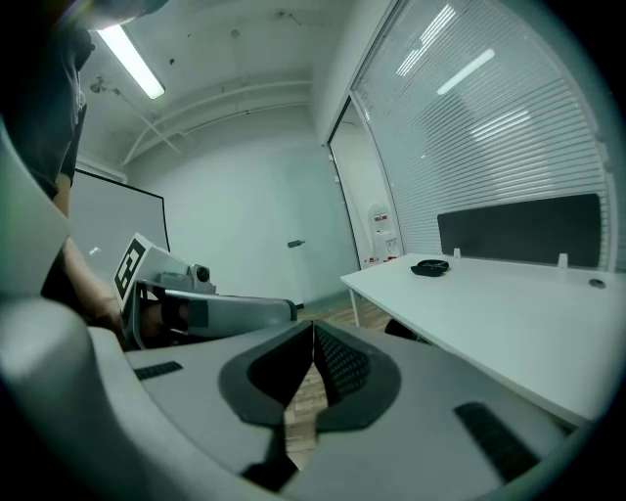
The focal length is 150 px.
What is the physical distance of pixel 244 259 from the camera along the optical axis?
162.1cm

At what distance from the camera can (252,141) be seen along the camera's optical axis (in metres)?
1.665

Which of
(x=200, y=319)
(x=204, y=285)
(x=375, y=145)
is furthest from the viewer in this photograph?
(x=375, y=145)

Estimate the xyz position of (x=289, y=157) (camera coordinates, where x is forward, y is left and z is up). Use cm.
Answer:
(172.5, 32.3, 119.4)

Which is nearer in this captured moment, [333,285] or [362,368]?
[362,368]

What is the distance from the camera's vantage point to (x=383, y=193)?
2.049 meters

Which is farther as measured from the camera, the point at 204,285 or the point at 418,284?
the point at 418,284

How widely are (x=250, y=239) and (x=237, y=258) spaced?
28.3 cm

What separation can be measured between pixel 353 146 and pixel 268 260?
2.149 m

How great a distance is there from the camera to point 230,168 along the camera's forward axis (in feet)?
5.300

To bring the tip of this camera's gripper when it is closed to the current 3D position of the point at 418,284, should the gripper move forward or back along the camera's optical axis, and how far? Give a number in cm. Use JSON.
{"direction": "forward", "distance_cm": 40.0}

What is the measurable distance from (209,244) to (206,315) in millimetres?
1910

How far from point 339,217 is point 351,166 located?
2.970ft

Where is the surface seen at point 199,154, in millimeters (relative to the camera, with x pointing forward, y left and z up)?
(1546, 1613, 1331)

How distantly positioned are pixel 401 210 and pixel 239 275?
174.1cm

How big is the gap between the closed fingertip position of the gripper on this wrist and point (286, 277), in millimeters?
1625

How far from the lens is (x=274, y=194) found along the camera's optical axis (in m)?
1.686

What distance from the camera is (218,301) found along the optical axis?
81 millimetres

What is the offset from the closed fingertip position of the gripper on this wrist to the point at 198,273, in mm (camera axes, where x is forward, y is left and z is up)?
(23, 113, 27)

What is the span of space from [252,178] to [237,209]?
0.438m

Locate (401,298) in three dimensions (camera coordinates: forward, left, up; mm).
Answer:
(452, -303, -174)

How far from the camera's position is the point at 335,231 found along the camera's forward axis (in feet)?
5.811

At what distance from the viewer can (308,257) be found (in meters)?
1.717

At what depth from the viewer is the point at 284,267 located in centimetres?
167.7

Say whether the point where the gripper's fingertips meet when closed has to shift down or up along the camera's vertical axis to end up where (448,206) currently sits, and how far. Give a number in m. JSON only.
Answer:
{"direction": "up", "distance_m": 0.275}

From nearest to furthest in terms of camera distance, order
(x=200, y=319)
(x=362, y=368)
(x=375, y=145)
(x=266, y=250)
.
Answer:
(x=362, y=368) → (x=200, y=319) → (x=375, y=145) → (x=266, y=250)

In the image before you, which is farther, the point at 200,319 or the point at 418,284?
the point at 418,284
